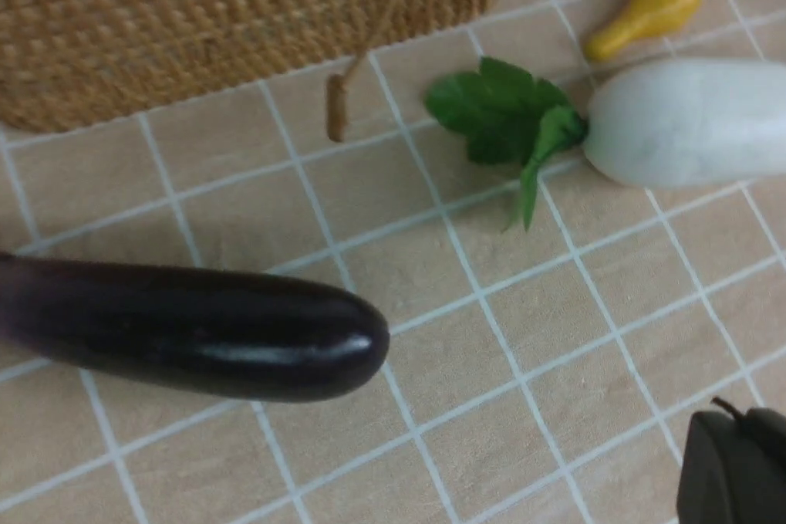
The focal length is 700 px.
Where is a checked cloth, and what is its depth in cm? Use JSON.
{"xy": [504, 433], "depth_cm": 27.6}
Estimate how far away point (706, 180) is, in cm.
29.0
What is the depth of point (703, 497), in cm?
10.3
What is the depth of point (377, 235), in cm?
28.5
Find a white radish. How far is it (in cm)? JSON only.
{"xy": [709, 120], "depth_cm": 27.7}
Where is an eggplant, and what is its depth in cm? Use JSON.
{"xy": [181, 331], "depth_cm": 21.1}
